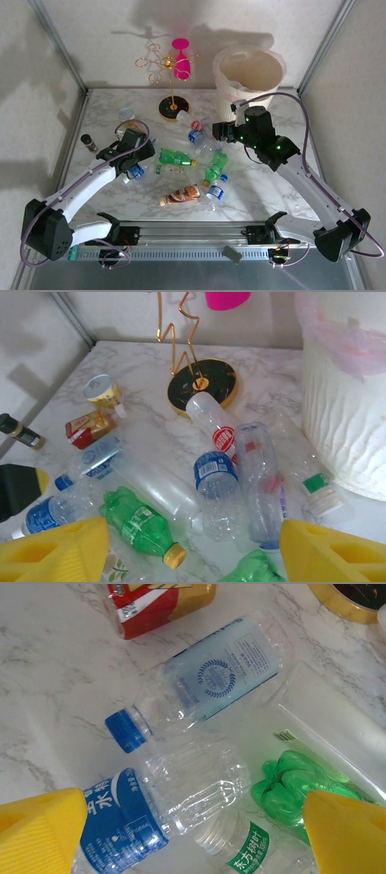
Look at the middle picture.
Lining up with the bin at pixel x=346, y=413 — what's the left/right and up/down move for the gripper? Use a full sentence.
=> In the plane at right angles to the fingers, the tool must move to align with the bin at pixel x=346, y=413 by 14.3 centimeters right and 0.1 centimeters up.
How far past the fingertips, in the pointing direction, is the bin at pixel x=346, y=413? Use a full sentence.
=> Only counting the approach direction, the bin at pixel x=346, y=413 is forward of the fingertip plane by 14.5 centimeters.
